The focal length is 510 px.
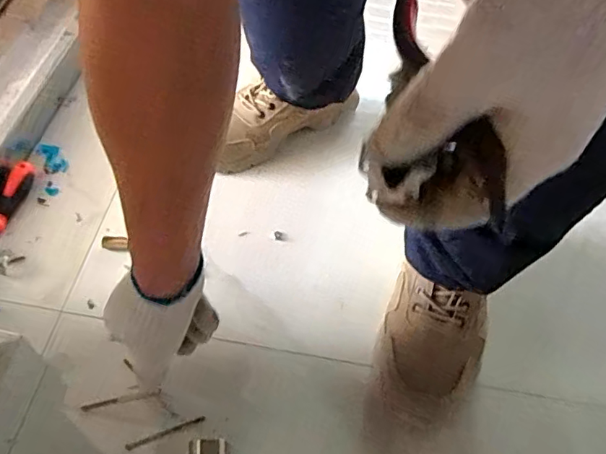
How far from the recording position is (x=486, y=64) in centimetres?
21.0

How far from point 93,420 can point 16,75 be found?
0.520 metres

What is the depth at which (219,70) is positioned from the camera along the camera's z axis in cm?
29.8

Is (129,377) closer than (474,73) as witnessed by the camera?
No

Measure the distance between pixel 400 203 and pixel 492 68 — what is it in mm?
72

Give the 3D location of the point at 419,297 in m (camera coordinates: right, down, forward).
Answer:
(0.121, 0.074, 0.545)

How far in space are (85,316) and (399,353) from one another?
34.9 centimetres

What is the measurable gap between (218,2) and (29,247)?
18.82 inches

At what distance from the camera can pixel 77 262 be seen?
610 mm

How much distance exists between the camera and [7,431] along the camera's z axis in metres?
0.495

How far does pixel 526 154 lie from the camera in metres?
0.221

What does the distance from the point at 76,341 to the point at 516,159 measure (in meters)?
0.500

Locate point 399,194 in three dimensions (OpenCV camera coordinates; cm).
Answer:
(4.6, -1.6, 24.8)

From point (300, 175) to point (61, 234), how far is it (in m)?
0.319

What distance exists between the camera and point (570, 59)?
203 mm

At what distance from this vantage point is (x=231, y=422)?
529mm

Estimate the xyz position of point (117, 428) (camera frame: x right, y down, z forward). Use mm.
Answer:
(-185, 200, 502)

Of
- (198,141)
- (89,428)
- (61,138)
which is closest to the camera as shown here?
(198,141)

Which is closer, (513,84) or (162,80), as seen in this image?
(513,84)

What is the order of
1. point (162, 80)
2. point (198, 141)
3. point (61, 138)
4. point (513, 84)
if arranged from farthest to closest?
1. point (61, 138)
2. point (198, 141)
3. point (162, 80)
4. point (513, 84)

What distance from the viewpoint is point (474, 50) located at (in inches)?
8.36

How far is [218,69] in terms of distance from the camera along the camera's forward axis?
0.297 m
